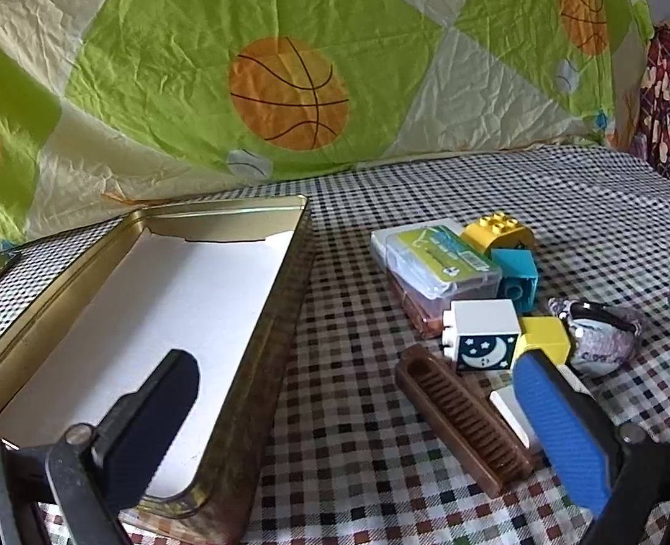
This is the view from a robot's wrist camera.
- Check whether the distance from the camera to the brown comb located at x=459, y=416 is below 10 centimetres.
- no
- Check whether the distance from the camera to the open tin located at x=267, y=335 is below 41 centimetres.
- yes
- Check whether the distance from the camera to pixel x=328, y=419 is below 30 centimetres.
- yes
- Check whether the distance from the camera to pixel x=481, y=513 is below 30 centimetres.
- yes
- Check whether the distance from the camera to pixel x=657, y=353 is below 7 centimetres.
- no
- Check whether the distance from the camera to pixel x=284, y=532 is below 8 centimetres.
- no
